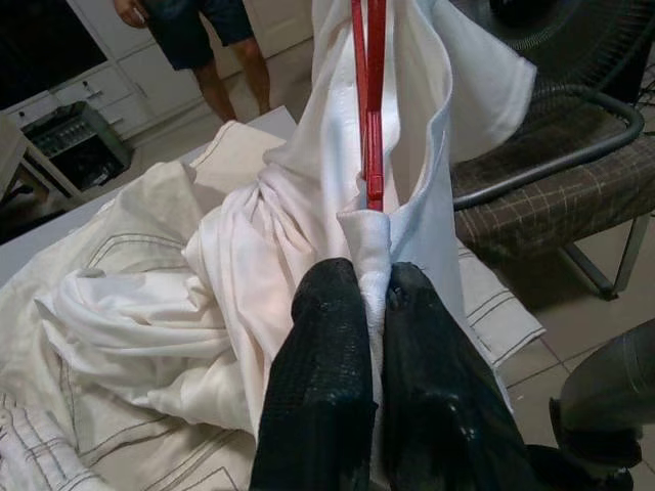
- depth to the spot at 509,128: 11.5 in
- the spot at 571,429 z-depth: 21.5 in
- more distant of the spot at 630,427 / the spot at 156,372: the spot at 630,427
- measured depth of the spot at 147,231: 14.0 in
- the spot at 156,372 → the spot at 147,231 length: 5.5 in
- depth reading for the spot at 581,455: 22.2 in
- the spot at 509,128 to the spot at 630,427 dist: 16.1 in
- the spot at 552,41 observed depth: 26.5 in
